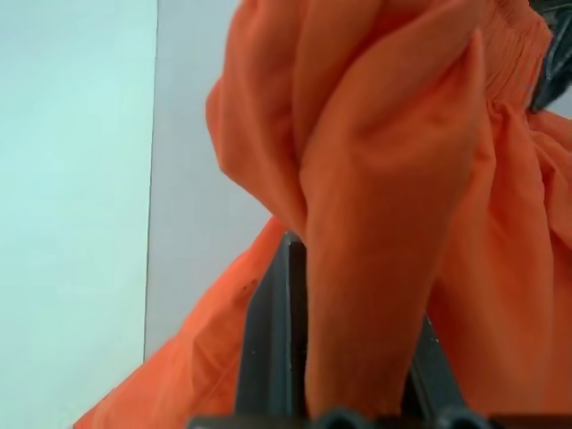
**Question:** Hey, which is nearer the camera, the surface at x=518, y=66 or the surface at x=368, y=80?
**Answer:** the surface at x=368, y=80

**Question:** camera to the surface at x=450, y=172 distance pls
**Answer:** 0.074 meters

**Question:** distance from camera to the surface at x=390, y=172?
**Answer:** 0.069 meters

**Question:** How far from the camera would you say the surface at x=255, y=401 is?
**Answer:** 0.065 meters

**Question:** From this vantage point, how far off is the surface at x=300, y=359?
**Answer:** 0.069 meters

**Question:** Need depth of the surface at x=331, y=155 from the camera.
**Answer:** 0.073 meters

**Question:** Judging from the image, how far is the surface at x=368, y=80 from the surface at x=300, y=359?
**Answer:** 0.057 meters

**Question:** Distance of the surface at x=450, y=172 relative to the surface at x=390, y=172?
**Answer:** 0.016 meters

